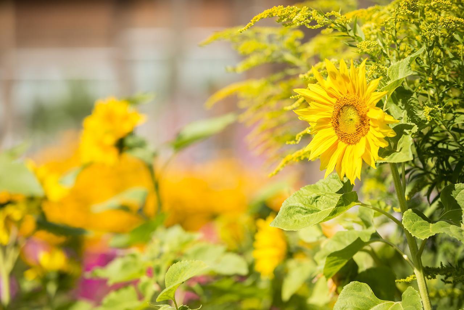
(1) Does a 9 centimetres opening suffice to grasp the sunflower center disc near (350, 119) across its width?
Solution: yes
(2) Determine whether the sunflower near (345, 120) is wider than 20 centimetres.
Solution: no
(3) How far is the sunflower near (345, 120) to the green leaf near (315, 204) in centimetres? A rough figure will do. Say it as you would aloud.
Solution: nine centimetres
(4) Could you tell me how far apart the sunflower center disc near (350, 119) and the plant branch near (384, 213) really are in centimetres? A rough figure will do. Say it as you would aloud.
Solution: eleven centimetres
